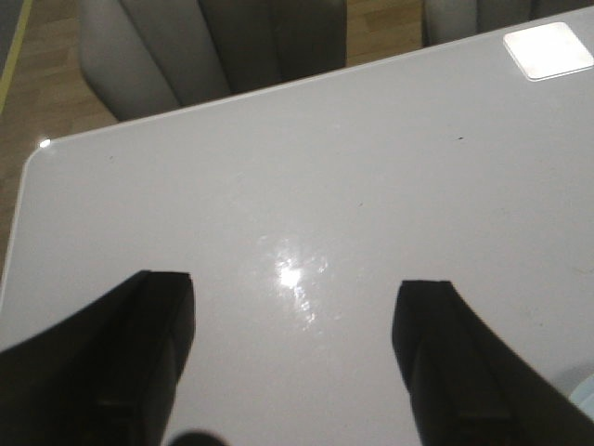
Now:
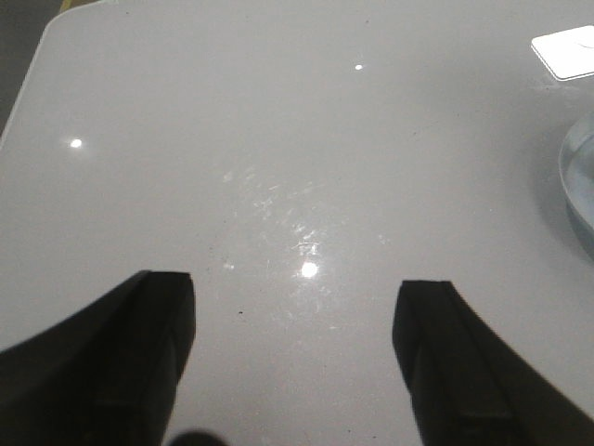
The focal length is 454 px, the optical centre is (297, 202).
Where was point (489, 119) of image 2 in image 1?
hidden
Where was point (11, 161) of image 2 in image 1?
hidden
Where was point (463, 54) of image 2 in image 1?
[458, 266]
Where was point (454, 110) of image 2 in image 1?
hidden
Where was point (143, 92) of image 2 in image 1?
hidden
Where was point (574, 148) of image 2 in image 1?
hidden
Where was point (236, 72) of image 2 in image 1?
[232, 262]
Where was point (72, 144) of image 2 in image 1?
hidden
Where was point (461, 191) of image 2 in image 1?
out of view
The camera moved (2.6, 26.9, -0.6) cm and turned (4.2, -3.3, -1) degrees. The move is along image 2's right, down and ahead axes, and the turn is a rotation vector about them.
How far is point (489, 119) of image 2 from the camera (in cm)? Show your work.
Same point in image 1: hidden, so can't triangulate
Estimated depth ≈ 42.8 cm
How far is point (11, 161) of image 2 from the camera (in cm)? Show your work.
Same point in image 1: hidden, so can't triangulate
Estimated depth ≈ 53.1 cm
